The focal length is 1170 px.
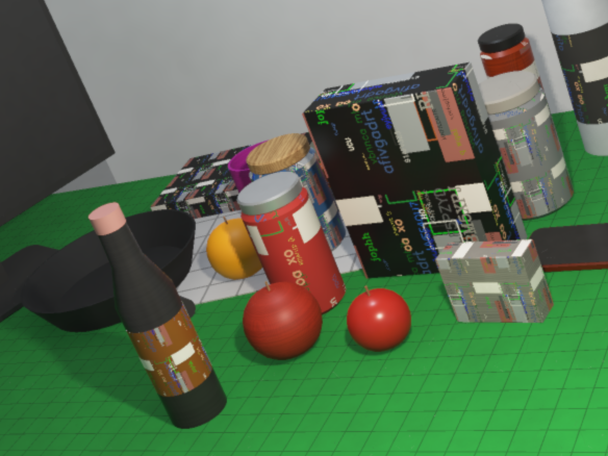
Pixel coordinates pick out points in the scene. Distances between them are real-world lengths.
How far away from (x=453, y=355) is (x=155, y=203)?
653mm

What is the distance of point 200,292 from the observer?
4.568 feet

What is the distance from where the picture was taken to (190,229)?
148.8cm

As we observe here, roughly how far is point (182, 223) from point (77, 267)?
0.16m

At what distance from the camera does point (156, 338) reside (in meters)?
1.09

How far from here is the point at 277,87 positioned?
1.94m

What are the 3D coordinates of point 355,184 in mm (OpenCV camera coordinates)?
(53, -45, 1210)

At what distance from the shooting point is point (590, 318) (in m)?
1.06

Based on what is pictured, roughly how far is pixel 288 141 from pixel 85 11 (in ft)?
2.67

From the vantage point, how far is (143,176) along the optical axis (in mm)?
2166

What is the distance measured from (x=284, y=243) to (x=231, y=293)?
0.612 feet

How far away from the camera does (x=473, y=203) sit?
1160 mm

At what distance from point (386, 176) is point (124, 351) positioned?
0.38m

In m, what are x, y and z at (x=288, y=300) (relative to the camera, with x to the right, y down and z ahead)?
(-0.015, 0.071, 1.148)

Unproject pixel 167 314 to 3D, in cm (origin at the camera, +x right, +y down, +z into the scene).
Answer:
(-12.8, 8.1, 108.8)

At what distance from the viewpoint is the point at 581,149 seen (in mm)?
1367

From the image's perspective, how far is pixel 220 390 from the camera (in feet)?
3.75
